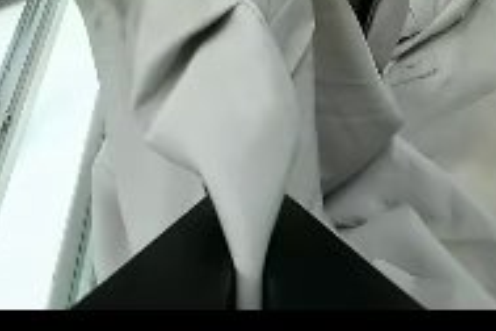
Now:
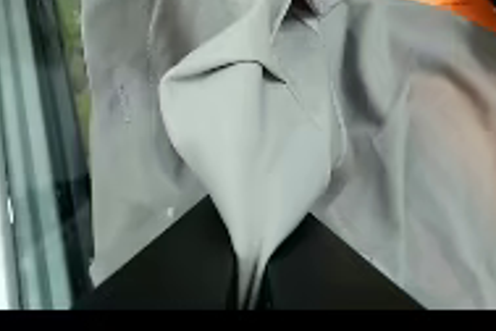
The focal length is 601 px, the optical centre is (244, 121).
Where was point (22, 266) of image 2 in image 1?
[97, 146]
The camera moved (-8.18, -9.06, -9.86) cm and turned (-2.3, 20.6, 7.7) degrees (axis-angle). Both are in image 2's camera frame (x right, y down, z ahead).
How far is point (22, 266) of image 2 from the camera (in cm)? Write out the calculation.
In image 1: (97, 146)
Lens distortion: small
Without the rotation = (97, 146) rotated by (2.3, -20.6, -7.7) degrees = (-161, 163)
Shift in x = -161 - 22 = -183 px
Pixels from centre = -161 - 244 = -405 px
Depth = (focal length * move right - pixels from centre * move ahead) / shift = (601 * (-8.18) - (-405) * (-9.86)) / (-183) = (-4916.18 - 3993.3) / (-183) = -8909.48 / (-183) = 48.7 cm
